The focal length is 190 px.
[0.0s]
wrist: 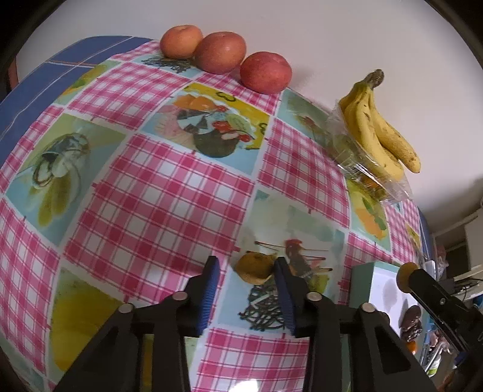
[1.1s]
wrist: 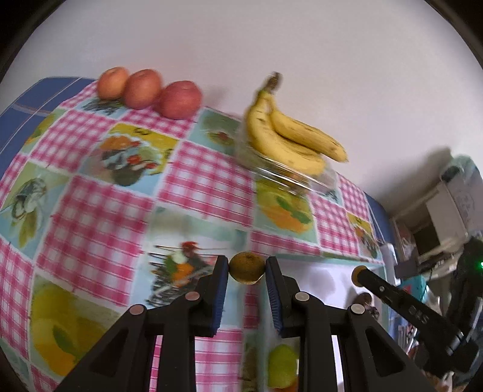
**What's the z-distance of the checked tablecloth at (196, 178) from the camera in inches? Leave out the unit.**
9.5

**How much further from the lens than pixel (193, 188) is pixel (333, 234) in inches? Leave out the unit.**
3.2

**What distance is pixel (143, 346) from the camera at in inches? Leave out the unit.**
1.8

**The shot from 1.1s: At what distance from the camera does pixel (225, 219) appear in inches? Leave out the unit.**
9.0

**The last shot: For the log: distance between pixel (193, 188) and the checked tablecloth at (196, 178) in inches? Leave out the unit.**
0.7

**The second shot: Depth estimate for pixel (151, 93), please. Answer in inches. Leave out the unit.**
9.5

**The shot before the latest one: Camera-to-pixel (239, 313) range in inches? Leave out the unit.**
4.9

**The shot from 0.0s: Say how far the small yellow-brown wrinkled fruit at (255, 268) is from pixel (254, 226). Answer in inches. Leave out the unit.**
1.5

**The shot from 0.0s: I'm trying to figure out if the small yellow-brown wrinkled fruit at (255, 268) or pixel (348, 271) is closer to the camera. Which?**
small yellow-brown wrinkled fruit at (255, 268)

